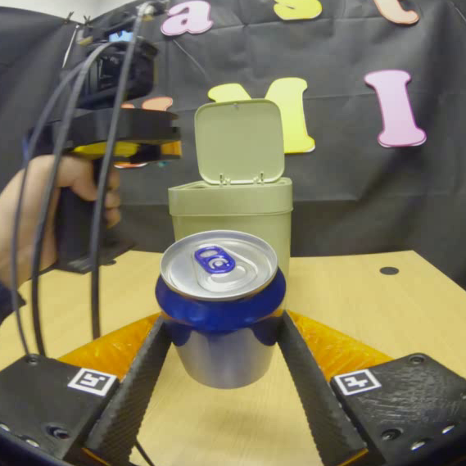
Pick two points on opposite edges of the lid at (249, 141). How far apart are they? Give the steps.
Physical size ≈ 19.2 cm
Endpoints: (195, 145), (283, 139)
Size in pixels = √((283 − 195)² + (145 − 139)²) = 88 px
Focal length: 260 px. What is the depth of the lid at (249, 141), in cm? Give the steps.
Depth = focal length × physical size ÷ size in pixels = 260 × 19.2 ÷ 88 = 56.7 cm
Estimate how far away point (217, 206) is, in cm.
38.9
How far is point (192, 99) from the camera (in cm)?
89.6
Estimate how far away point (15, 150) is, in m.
0.767
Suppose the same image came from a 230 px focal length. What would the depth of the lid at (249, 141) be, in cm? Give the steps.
Depth = focal length × physical size ÷ size in pixels = 230 × 19.2 ÷ 88 = 50.2 cm
